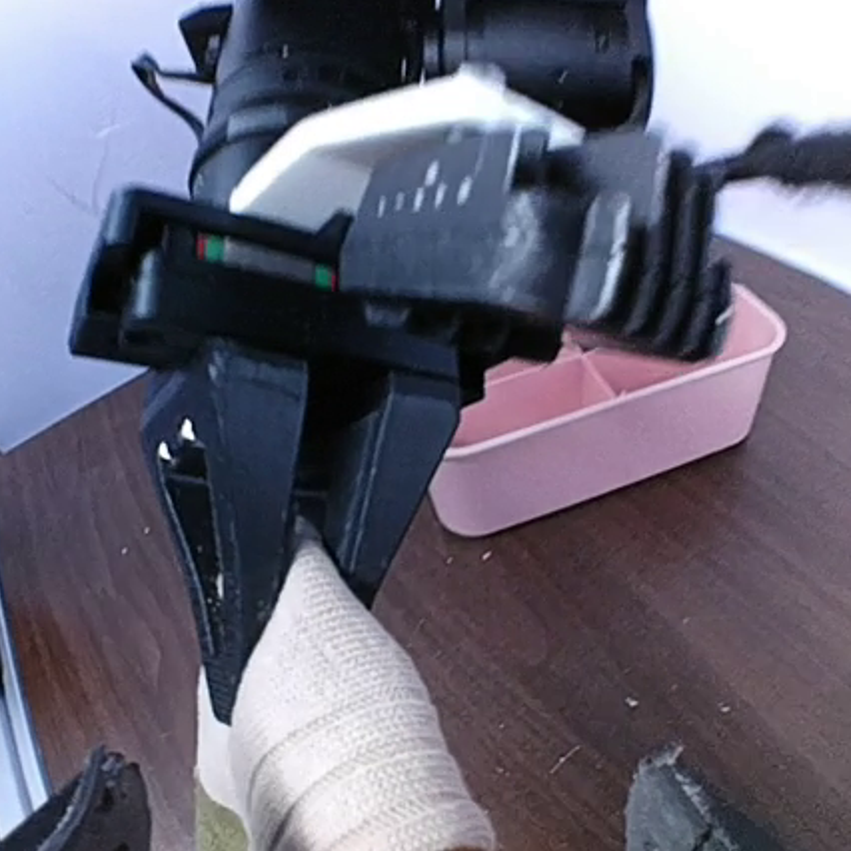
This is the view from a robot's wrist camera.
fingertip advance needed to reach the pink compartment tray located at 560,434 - 0.249 metres
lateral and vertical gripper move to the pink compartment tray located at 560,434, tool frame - right 0.094 metres; down 0.051 metres
